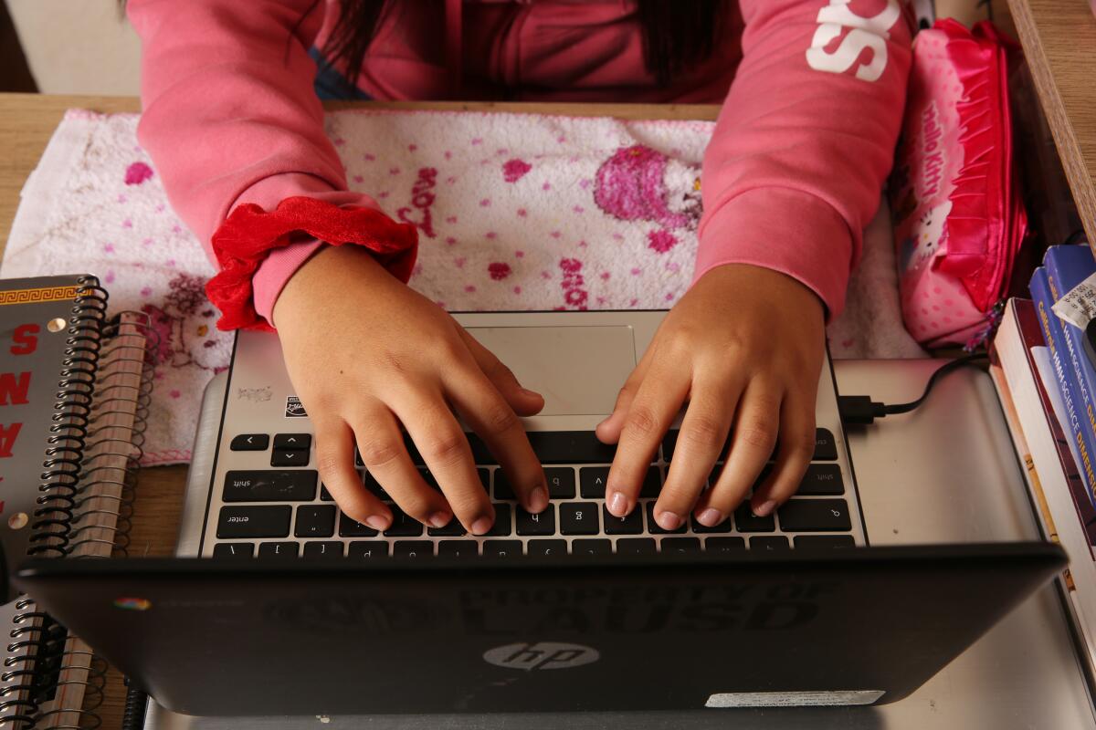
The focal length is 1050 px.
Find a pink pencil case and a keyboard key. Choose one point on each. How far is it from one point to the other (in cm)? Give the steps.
Pink pencil case: pixel (955, 184), depth ≈ 48.2 cm
Keyboard key: pixel (269, 486), depth ≈ 40.8 cm
Difference in the image plane ≈ 32.4 cm
Depth difference = 48.2 - 40.8 = 7.4 cm
Straight-line distance = √(difference in the image plane² + depth difference²) = √(32.4² + 7.4²) = 33.2 cm
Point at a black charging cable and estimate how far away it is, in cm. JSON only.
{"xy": [883, 410], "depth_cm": 44.8}
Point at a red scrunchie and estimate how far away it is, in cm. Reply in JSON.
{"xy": [276, 234], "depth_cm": 43.8}
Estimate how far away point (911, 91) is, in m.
0.53
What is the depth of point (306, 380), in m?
0.42
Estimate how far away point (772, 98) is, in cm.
50.9
